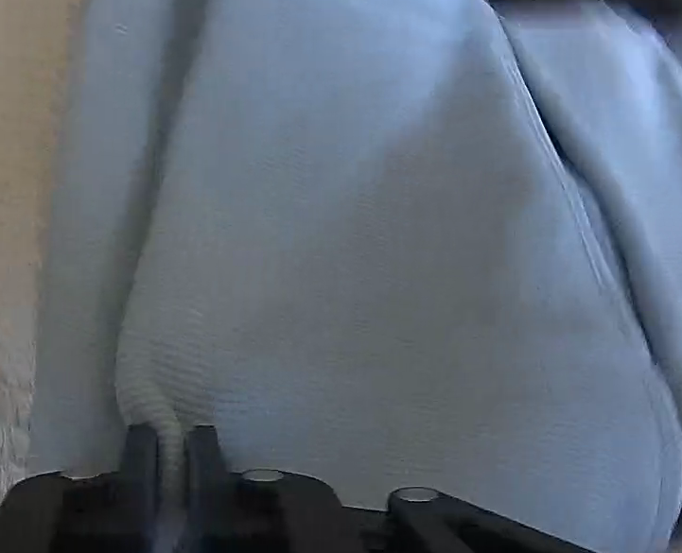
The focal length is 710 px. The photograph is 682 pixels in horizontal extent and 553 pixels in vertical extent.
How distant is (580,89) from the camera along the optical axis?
9.93 inches

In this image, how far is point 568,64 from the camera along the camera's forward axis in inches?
10.10

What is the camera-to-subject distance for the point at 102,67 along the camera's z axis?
0.180 meters

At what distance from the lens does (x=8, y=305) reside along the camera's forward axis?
173mm

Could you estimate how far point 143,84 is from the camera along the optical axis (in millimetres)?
182

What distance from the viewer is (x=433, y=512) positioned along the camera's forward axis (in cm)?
9.2

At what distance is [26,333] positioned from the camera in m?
0.172

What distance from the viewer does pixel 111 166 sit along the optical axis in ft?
0.552
